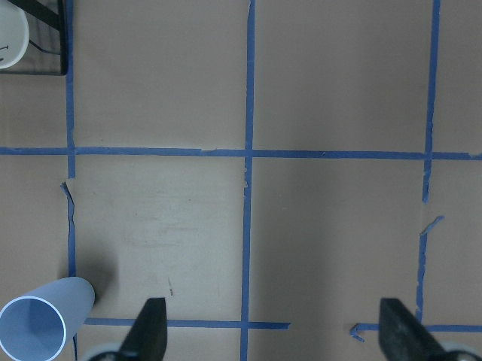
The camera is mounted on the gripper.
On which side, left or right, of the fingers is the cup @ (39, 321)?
Hmm, left.
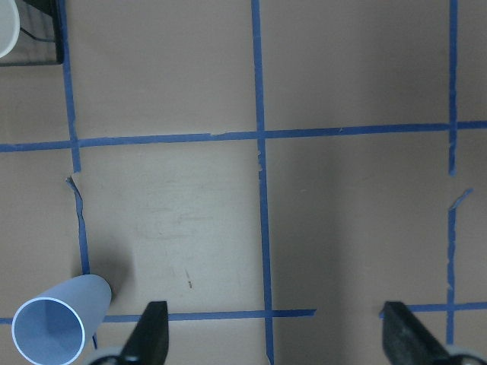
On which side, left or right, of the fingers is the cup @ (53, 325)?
Hmm, left.
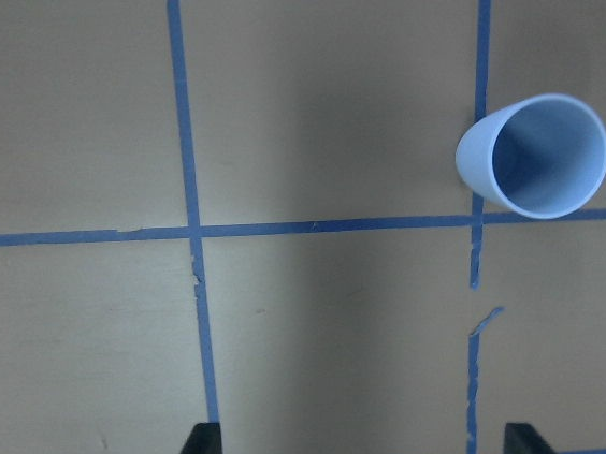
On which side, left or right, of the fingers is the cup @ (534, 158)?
Hmm, right.
